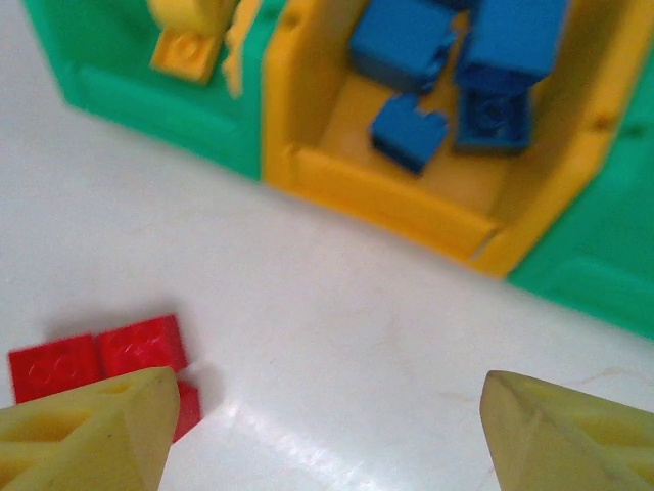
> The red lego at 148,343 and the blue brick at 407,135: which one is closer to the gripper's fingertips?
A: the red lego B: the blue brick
B: the blue brick
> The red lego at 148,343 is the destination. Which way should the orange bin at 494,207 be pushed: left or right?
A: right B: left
B: left
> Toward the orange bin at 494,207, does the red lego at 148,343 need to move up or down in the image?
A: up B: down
A: up
